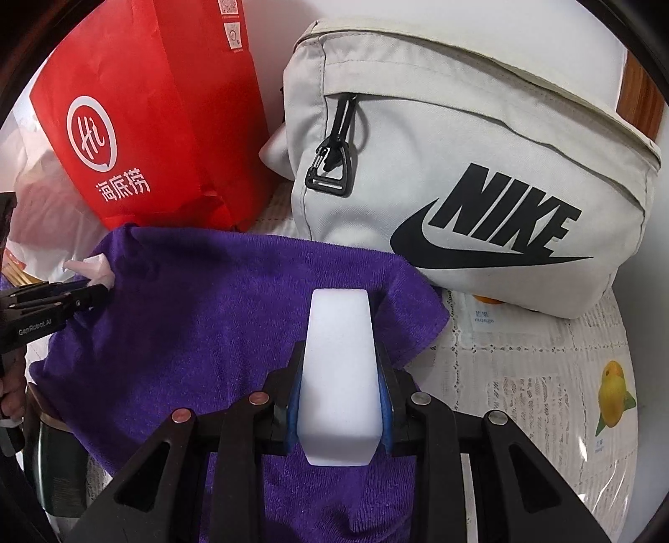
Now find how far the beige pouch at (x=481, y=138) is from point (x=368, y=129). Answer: 6.3 cm
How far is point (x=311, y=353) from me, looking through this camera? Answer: 10.4 cm
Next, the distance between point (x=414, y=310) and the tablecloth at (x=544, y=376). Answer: 12.5 cm
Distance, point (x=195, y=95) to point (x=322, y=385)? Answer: 19.2 cm
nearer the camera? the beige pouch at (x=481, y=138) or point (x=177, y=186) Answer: the beige pouch at (x=481, y=138)
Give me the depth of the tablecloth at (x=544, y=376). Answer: 14.0 cm
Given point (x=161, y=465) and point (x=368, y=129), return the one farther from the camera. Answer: point (x=368, y=129)
